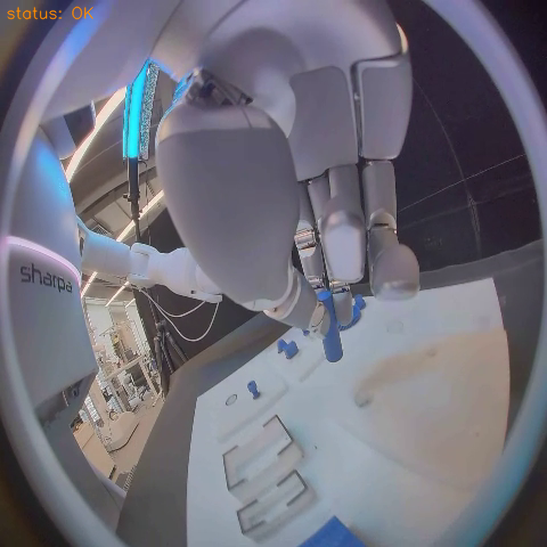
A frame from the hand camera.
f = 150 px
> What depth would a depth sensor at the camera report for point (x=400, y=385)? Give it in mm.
99 millimeters.
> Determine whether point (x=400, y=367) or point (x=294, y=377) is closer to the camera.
Point (x=400, y=367).
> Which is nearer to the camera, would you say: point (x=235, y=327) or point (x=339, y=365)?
Point (x=339, y=365).
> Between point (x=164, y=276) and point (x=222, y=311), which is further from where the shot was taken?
Point (x=222, y=311).
